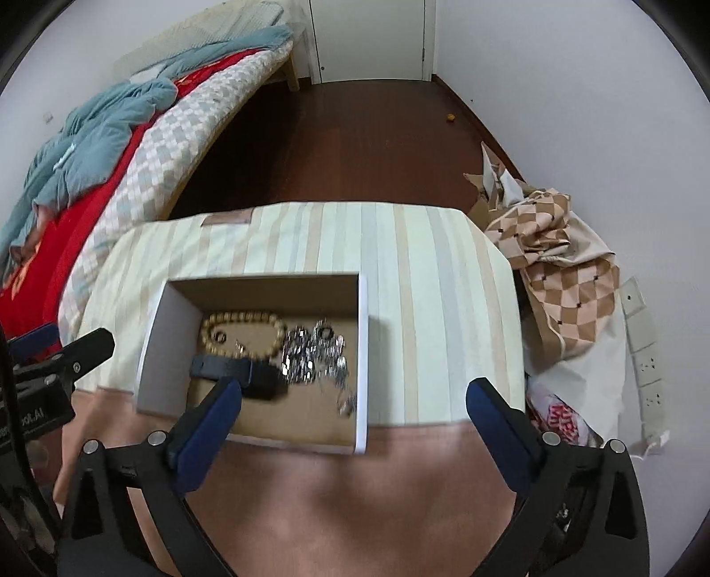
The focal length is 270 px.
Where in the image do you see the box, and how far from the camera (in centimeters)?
(362, 355), 16.2 centimeters

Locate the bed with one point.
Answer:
(147,147)

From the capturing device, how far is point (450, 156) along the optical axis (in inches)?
41.70

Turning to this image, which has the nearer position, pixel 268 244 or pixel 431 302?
pixel 431 302

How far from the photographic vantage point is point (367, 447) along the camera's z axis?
0.198 m

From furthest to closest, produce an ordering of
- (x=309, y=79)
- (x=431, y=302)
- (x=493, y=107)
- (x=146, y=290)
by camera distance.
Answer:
(x=309, y=79)
(x=493, y=107)
(x=146, y=290)
(x=431, y=302)

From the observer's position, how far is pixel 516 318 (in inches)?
9.25

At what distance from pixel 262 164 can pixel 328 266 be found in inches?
43.13

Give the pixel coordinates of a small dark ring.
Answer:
(218, 337)

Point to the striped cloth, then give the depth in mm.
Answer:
[422, 266], 266 mm

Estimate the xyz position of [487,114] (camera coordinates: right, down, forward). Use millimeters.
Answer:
(666, -928, 1006)

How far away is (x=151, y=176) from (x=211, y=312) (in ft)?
1.372

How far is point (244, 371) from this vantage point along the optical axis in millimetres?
186

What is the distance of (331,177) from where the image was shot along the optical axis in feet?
3.337

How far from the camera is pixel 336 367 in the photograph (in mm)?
229

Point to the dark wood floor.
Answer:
[355,147]

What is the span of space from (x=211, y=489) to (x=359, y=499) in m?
0.135

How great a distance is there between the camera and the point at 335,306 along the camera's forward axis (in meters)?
0.233

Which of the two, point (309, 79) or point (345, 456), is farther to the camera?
point (309, 79)

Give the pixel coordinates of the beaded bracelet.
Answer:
[242,320]

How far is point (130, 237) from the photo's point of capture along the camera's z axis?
0.322 m

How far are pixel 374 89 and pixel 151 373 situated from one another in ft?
6.686

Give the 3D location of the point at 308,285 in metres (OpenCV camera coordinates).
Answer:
(-0.034, -0.012, 0.205)
